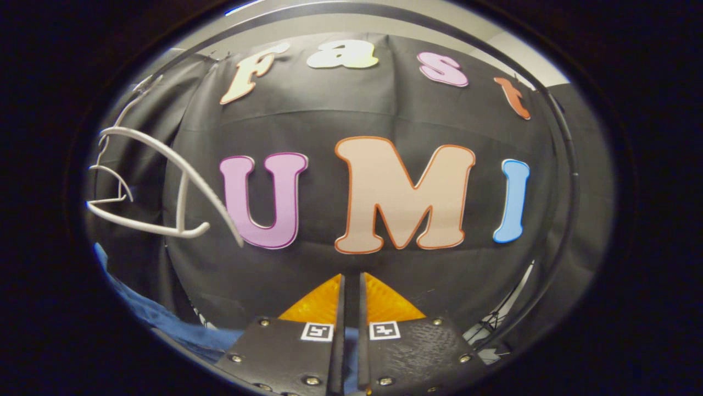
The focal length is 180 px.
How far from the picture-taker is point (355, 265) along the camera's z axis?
415 millimetres

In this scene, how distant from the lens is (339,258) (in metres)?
0.411

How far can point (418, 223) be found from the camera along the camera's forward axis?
1.288 feet

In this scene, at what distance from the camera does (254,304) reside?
1.398 ft

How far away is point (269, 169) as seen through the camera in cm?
38.3

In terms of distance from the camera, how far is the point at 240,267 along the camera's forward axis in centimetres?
41.1

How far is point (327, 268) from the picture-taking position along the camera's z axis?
1.362 ft

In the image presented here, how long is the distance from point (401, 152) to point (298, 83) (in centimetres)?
39.5

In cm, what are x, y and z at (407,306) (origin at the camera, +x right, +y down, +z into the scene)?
(3.4, 7.4, 8.9)

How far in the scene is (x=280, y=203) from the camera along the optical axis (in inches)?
15.50

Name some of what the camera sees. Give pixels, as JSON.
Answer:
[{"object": "blue garment", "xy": [148, 313]}, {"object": "white hangers", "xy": [154, 228]}]

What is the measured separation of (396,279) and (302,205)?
0.328 meters

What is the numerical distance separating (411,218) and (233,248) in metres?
0.495

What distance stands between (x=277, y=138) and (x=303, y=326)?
44.3 centimetres

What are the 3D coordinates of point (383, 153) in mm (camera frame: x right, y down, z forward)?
(63, -117, 355)
